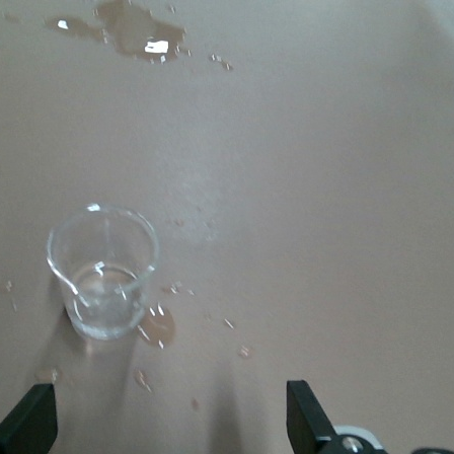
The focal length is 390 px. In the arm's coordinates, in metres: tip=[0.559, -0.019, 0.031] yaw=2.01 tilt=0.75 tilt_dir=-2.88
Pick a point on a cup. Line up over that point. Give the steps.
Cup: pixel (102, 250)
Where the gripper would land: (163, 412)
Gap right in the picture ~ -0.041 m
Gap up in the picture ~ 0.096 m
Picture right, in the arm's axes = (cos(yaw), sin(yaw)) = (cos(2.01), sin(2.01)) = (-0.425, 0.905)
Picture up, in the arm's axes = (-sin(yaw), cos(yaw)) = (-0.905, -0.425)
Move = gap right * picture right + gap up * picture up = -0.041 * (-0.425, 0.905) + 0.096 * (-0.905, -0.425) = (-0.069, -0.078) m
New position = tip + move = (0.559, -0.019) + (-0.069, -0.078) = (0.490, -0.097) m
Distance to move = sqrt((-0.069)**2 + (-0.078)**2) = 0.104 m
Lined up before moving (within 0.02 m)? 0.104 >= 0.02, so no
